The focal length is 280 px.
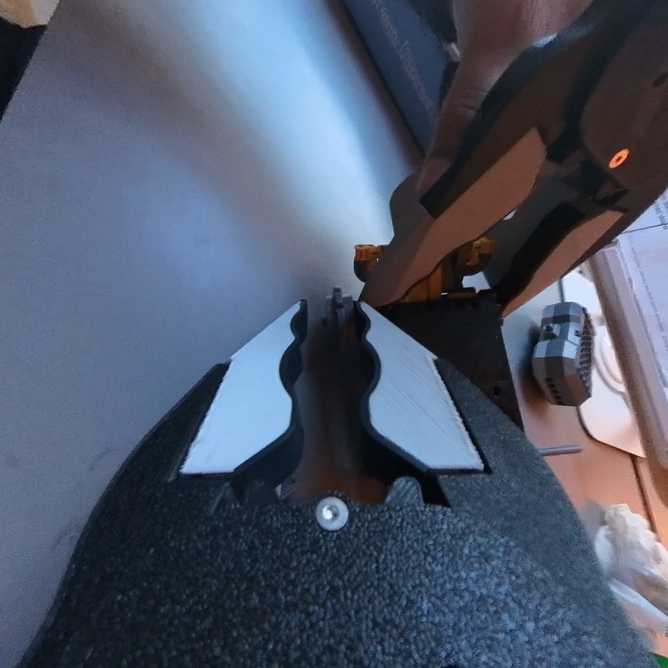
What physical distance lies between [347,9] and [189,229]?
1.062ft

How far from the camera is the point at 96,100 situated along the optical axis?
0.148m

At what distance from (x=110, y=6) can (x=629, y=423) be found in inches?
24.03

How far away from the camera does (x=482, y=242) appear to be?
16.2cm

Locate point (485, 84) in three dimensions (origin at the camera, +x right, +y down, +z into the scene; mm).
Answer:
(60, -100, 112)

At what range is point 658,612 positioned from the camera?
209 mm

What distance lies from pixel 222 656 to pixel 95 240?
0.160 meters

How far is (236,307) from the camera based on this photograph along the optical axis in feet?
0.510

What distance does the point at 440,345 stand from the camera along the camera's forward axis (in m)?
0.147

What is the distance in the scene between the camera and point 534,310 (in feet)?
1.052

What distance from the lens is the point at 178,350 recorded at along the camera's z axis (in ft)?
0.446

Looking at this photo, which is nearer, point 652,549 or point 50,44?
point 50,44

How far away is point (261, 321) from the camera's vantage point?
16.1 cm

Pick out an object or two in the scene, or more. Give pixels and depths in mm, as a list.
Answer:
- grey block (562, 354): 244 mm

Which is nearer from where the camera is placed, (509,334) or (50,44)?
(50,44)

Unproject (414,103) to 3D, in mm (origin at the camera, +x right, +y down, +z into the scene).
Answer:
(79, -225, 274)

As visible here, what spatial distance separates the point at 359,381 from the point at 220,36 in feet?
0.861

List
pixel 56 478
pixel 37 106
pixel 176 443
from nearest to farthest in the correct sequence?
pixel 176 443 → pixel 56 478 → pixel 37 106
